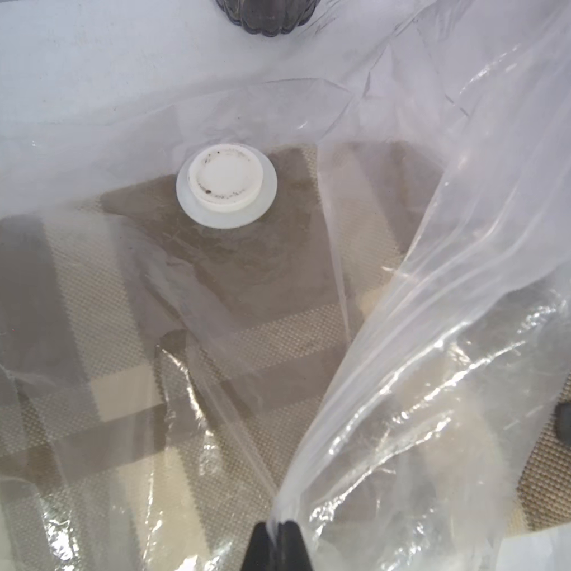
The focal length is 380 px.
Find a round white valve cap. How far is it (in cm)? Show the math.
Location: (226, 183)
Edges: (177, 186), (276, 186)
Span in the image = 276 - 177 = 99 px
Actual span ~ 7.3 cm
Depth = focal length * actual span / span in the image = 380 * 7.3 / 99 = 28.0 cm
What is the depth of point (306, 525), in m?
0.22
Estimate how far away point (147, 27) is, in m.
0.33
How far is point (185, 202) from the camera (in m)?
0.27
